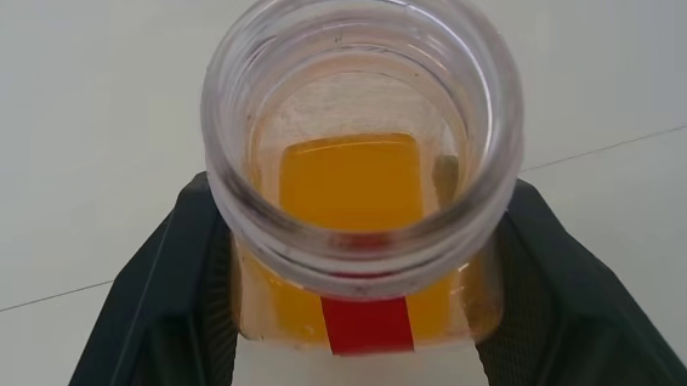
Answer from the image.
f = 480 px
Q: If the picture loses rows of pixels from its top, does the bottle at pixel column 307, row 73 outlast the red strip?
A: No
Q: Which is nearer to bumping into the bottom border of the picture: the bottle at pixel column 307, row 73 or the red strip?
A: The red strip
